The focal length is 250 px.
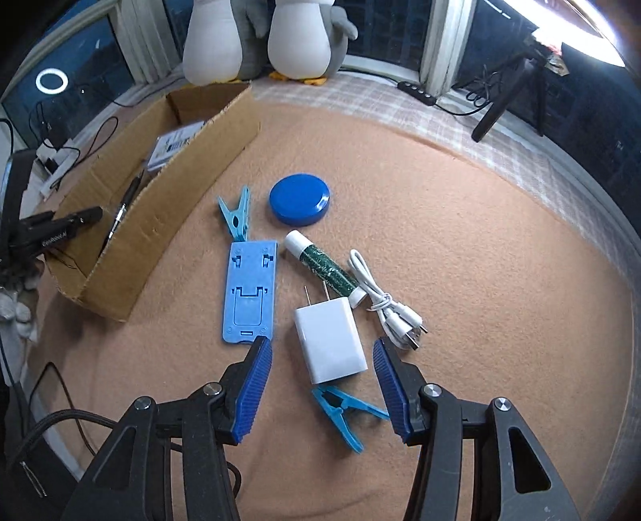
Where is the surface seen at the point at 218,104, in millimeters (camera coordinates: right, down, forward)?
(-125, -210, 227)

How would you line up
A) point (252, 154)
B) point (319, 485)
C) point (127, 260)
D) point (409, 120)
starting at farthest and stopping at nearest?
point (409, 120) → point (252, 154) → point (127, 260) → point (319, 485)

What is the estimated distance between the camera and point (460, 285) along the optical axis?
173 mm

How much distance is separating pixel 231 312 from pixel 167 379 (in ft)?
0.252

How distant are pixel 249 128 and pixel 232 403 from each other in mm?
256

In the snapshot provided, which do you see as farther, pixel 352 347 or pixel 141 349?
pixel 141 349

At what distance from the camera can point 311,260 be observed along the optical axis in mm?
169

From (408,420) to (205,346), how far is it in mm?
147

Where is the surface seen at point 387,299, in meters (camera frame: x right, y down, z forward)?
(0.043, 0.014, 0.156)

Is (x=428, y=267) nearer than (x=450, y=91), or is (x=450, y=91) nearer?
(x=428, y=267)

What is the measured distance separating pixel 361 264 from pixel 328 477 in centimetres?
14.7

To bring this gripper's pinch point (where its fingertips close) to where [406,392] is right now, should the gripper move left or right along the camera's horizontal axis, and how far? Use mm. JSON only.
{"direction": "right", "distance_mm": 27}

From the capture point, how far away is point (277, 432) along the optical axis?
139 mm

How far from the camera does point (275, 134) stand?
24.6 cm

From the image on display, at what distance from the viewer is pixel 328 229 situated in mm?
194

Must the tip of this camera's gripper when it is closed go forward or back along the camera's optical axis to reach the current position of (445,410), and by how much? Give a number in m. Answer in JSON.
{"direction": "back", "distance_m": 0.067}

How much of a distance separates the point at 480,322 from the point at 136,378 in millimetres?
281

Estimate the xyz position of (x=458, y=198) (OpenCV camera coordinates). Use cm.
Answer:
(13.4, -7.8, 20.7)

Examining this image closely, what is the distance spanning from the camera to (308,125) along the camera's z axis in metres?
0.251

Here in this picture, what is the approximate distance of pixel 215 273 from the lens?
0.182 m

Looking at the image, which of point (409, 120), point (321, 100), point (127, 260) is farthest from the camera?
point (321, 100)

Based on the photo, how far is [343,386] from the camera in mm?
150

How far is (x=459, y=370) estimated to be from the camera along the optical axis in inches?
5.88

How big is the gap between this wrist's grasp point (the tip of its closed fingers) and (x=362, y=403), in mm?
45

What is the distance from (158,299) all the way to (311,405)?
14.8 centimetres

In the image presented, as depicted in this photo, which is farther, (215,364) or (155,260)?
(155,260)

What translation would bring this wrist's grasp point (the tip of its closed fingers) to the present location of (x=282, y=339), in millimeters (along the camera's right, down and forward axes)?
(-28, 5, 34)
